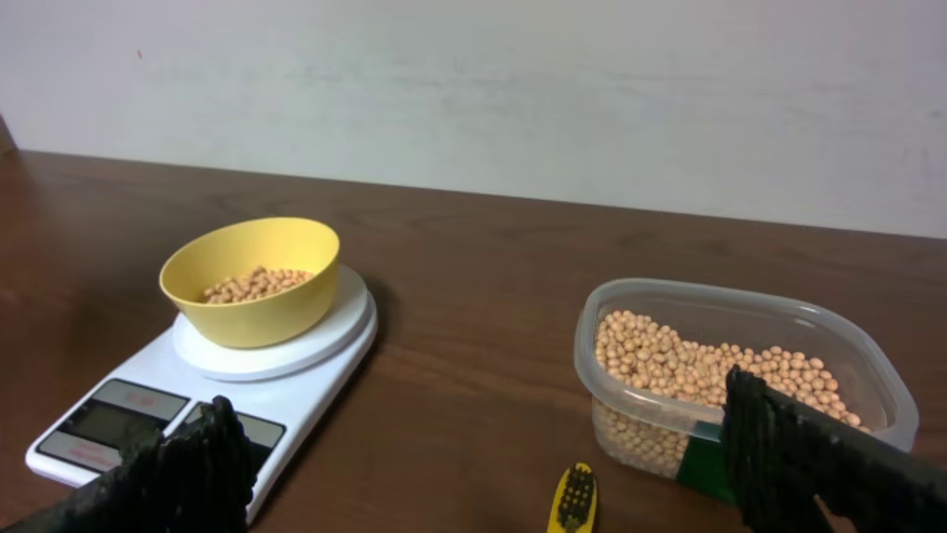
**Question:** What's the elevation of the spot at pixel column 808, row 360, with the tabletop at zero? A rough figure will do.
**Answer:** 5 cm

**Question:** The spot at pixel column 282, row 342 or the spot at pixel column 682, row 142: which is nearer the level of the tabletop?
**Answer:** the spot at pixel column 282, row 342

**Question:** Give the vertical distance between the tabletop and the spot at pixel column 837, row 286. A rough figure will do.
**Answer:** 0 cm

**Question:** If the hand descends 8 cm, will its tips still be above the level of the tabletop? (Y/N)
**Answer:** Y

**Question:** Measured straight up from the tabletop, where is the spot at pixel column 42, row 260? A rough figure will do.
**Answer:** 0 cm

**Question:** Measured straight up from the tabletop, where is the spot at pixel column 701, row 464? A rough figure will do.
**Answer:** 3 cm

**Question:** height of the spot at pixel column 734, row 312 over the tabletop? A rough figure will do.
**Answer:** 7 cm

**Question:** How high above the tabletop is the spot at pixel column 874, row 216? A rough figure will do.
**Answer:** 2 cm

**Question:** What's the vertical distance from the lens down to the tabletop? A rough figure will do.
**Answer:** 25 cm

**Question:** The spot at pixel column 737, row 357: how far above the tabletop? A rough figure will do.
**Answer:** 4 cm

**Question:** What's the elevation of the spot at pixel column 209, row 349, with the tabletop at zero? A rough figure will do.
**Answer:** 4 cm

